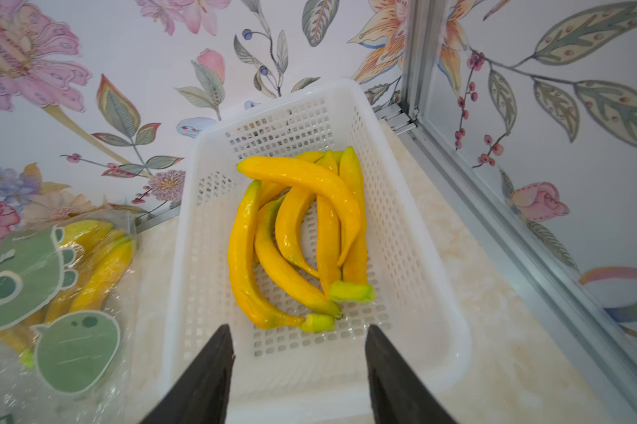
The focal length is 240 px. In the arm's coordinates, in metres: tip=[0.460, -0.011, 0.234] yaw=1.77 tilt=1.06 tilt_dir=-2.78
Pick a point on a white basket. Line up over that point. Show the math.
White basket: at (413, 259)
Where the gripper would land: (355, 361)
Offset right in the picture ~ 0.069 m
Offset up in the picture ~ 0.075 m
Picture right, in the arm's axes = (cos(yaw), sin(yaw)) = (cos(1.77), sin(1.77)) = (-0.198, 0.980)
Picture up, in the arm's axes = (-sin(yaw), cos(yaw)) = (-0.980, -0.198)
Move = offset right * picture right + offset up * picture up = 0.069 * (-0.198, 0.980) + 0.075 * (-0.980, -0.198) = (-0.087, 0.053) m
Target = tip + move = (0.460, -0.011) + (-0.087, 0.053) = (0.373, 0.042) m
Length of the move = sqrt((-0.087)**2 + 0.053**2) = 0.102 m
Lined up to begin with (within 0.02 m)? 0.102 >= 0.02, so no
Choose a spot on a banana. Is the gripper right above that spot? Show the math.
Banana: at (302, 181)
Where the gripper would land: (355, 361)
Offset right in the picture ~ -0.040 m
Offset up in the picture ~ 0.181 m
Picture right, in the arm's axes = (cos(yaw), sin(yaw)) = (cos(1.77), sin(1.77)) = (-0.198, 0.980)
Picture up, in the arm's axes = (-sin(yaw), cos(yaw)) = (-0.980, -0.198)
Move = offset right * picture right + offset up * picture up = -0.040 * (-0.198, 0.980) + 0.181 * (-0.980, -0.198) = (-0.169, -0.075) m
Target = tip + move = (0.460, -0.011) + (-0.169, -0.075) = (0.291, -0.086) m
Length of the move = sqrt((-0.169)**2 + (-0.075)**2) = 0.185 m
Lined up (within 0.02 m)? 0.185 >= 0.02, so no
